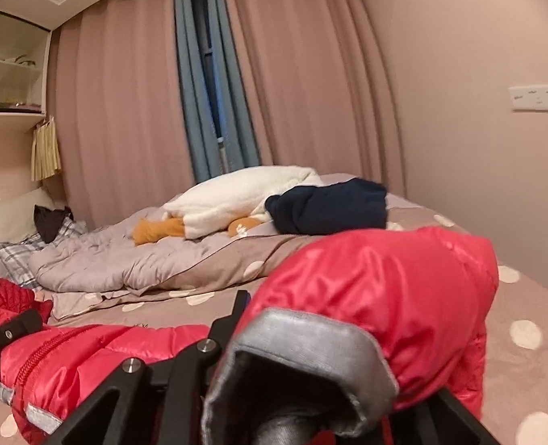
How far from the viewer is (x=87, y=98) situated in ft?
3.652

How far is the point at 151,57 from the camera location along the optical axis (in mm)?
1104

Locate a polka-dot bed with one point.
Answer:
(533, 295)

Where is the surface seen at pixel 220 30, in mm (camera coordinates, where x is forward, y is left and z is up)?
(1077, 299, 1121)

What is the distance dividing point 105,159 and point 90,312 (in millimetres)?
1128

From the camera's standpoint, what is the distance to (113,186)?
4.220 ft

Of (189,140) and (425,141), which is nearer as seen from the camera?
(425,141)

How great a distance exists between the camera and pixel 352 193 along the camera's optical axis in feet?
2.039

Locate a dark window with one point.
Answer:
(206,74)

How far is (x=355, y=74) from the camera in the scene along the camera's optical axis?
47.27 inches

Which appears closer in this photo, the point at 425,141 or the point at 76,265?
the point at 76,265

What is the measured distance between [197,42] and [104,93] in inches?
26.01

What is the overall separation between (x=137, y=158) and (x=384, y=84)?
5.027 feet

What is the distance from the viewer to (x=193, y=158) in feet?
4.202

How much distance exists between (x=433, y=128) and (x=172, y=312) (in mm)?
1316

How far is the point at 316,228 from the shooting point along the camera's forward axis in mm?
609

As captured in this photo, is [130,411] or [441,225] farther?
[441,225]

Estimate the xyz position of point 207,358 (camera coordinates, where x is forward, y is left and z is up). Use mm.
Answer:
(70, 22, -44)

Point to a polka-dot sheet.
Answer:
(533, 327)

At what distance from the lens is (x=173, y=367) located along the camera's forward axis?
6.4 centimetres
